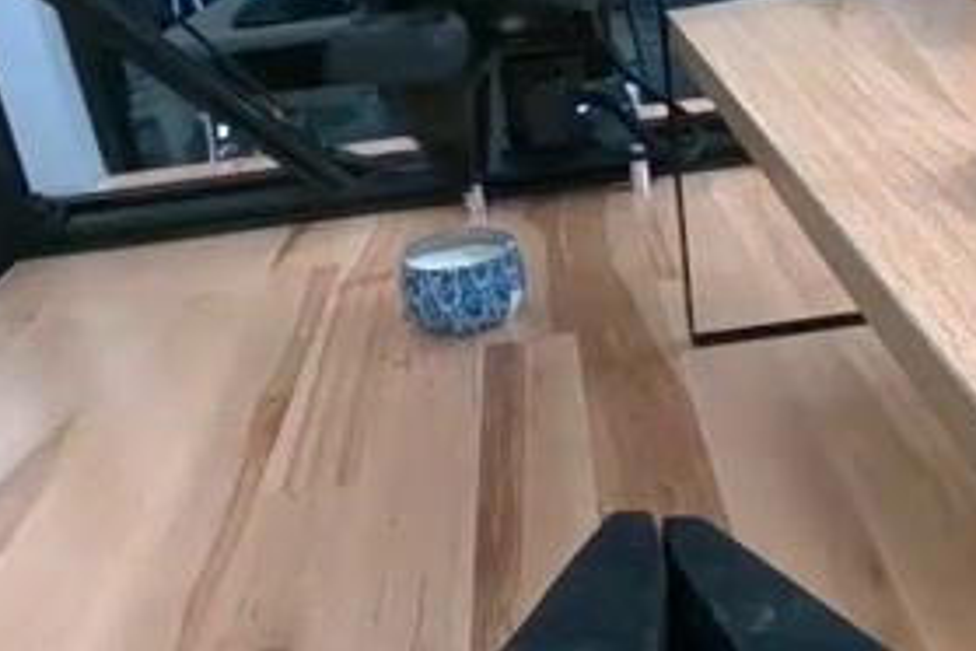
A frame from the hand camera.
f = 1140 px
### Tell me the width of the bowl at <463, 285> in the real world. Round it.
6 centimetres

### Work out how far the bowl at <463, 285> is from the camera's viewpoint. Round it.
54 centimetres

